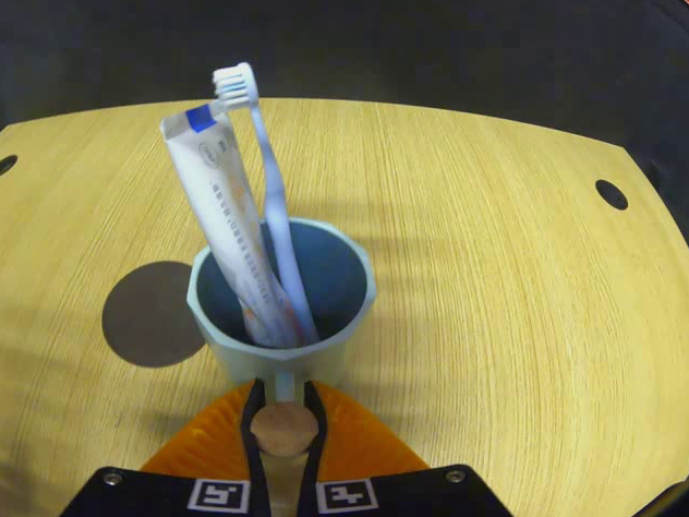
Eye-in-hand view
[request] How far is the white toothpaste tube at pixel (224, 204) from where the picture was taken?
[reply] about 0.113 meters
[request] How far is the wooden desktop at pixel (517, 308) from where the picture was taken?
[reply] about 0.261 meters
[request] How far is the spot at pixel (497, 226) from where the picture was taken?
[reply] about 0.313 meters
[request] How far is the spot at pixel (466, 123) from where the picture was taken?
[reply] about 0.418 meters
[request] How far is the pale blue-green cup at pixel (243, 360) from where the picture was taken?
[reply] about 0.136 meters
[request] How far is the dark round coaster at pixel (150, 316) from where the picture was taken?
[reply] about 0.234 meters
